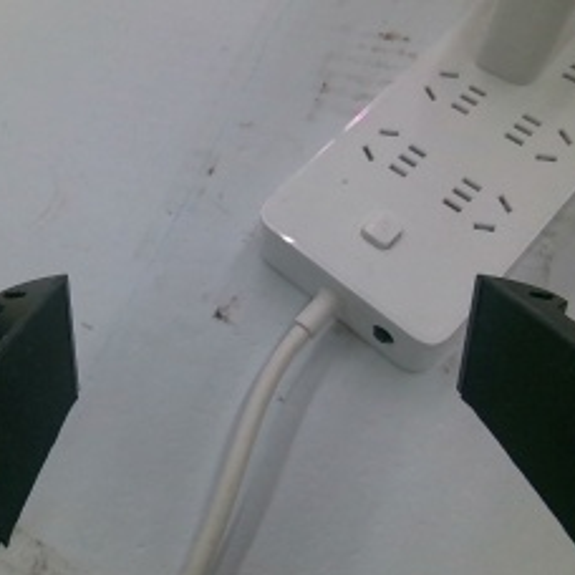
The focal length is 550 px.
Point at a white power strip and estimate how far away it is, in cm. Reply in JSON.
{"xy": [422, 203], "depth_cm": 21.1}
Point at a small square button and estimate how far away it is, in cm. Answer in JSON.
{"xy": [382, 233], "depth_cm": 20.5}
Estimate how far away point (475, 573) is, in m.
0.18
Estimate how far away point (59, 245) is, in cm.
25.6
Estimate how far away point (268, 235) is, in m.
0.22
